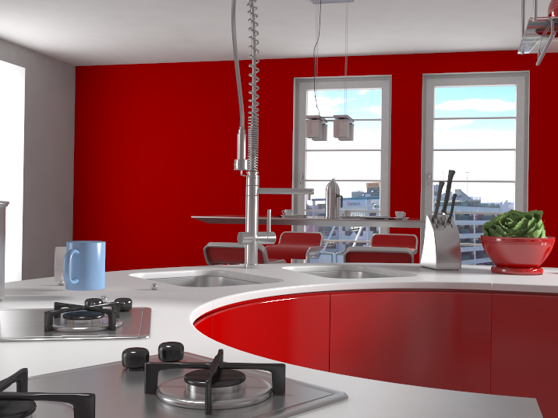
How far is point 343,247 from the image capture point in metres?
7.06

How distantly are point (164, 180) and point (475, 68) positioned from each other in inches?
133

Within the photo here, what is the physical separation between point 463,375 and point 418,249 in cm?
492

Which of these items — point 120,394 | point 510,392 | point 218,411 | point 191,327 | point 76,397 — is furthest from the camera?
point 510,392

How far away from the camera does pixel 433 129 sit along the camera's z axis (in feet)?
22.4

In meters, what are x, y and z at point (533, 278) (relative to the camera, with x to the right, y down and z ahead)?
(0.75, 0.20, 2.02)

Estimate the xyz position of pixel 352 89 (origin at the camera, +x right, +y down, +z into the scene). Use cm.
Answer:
(75, -122, 704)

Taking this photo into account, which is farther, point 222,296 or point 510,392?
point 510,392

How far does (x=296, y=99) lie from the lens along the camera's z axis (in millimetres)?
7196

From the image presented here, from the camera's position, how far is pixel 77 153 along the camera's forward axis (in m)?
7.72

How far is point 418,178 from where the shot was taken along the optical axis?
6.74 metres

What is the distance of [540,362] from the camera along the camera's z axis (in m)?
1.85

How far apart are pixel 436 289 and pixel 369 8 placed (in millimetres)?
3785

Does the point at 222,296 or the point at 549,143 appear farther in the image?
the point at 549,143

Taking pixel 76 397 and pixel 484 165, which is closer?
pixel 76 397

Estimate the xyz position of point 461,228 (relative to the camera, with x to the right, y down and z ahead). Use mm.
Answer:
(1798, 192, 6758)

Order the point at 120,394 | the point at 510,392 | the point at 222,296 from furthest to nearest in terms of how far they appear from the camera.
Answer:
the point at 510,392 > the point at 222,296 > the point at 120,394

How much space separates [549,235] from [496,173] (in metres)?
0.77

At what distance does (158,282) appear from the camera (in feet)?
5.84

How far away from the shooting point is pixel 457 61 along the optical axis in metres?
6.65

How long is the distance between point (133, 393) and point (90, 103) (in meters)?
7.34

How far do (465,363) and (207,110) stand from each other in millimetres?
5755

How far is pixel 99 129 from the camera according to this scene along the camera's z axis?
25.1 feet
